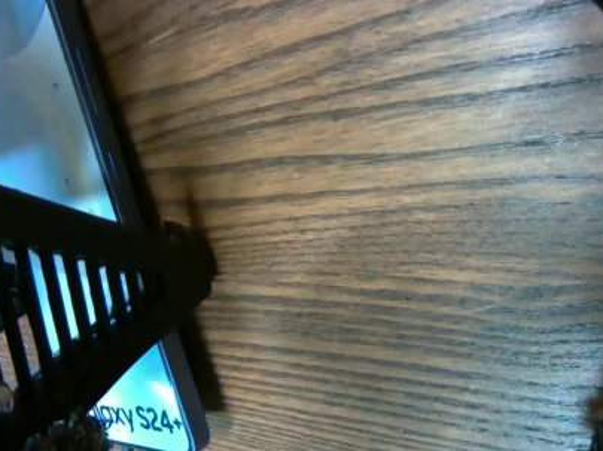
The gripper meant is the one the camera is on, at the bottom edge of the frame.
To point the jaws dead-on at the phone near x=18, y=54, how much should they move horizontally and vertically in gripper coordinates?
You'd move 10.4 cm to the left and 6.9 cm up.
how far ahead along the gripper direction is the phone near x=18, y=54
Approximately 8.7 cm.
